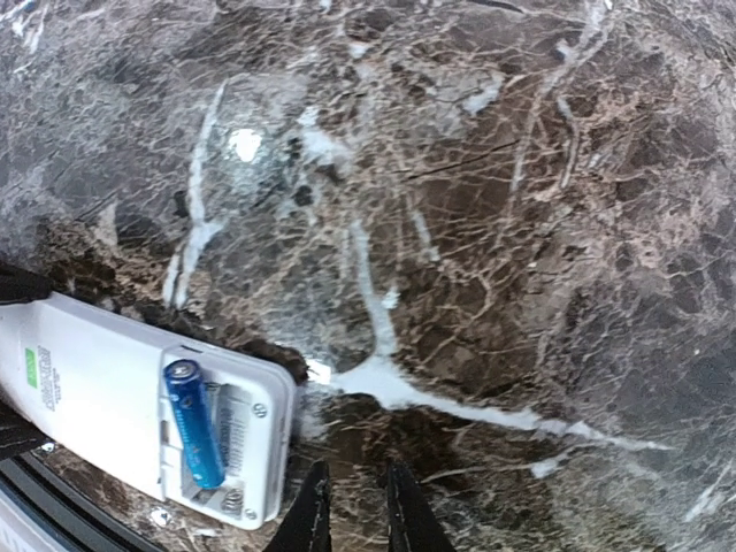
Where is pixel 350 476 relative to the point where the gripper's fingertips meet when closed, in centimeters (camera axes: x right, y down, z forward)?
(-0.3, 0.9, 1.6)

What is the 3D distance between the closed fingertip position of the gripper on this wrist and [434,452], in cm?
2.5

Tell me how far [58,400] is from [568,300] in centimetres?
16.6

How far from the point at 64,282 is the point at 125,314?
3.5cm

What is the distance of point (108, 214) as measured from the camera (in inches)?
4.58

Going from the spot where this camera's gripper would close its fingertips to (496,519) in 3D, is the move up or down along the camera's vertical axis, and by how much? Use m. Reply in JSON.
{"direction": "down", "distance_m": 0.025}

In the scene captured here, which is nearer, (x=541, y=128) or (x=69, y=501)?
(x=541, y=128)

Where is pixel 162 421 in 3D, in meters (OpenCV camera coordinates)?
(-0.056, 0.041, 0.099)

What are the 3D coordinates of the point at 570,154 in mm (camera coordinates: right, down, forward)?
(58, -33, 93)

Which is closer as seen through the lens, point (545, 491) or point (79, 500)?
point (545, 491)

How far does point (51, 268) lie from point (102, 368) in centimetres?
5.8

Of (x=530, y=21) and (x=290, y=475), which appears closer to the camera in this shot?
(x=530, y=21)

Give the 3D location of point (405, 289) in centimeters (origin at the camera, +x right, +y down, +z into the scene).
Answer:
(1.3, 0.3, 10.3)

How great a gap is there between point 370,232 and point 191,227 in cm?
5.4

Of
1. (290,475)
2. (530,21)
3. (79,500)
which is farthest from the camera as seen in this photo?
(79,500)

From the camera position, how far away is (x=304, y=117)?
0.104 meters

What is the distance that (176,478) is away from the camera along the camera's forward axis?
0.101 metres

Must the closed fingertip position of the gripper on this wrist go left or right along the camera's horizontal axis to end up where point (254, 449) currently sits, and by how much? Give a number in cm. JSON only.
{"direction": "left", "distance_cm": 2.8}

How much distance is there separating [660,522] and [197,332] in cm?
17.6

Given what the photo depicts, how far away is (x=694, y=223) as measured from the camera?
0.088m

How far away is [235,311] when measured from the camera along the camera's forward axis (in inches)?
4.36

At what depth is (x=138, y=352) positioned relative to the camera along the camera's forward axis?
9.8 centimetres

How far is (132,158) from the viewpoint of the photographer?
113 millimetres

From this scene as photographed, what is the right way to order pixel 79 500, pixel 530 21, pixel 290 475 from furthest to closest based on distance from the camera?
1. pixel 79 500
2. pixel 290 475
3. pixel 530 21

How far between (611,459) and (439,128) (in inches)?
4.42

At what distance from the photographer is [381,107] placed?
10.0 cm

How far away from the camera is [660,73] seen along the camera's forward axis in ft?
0.280
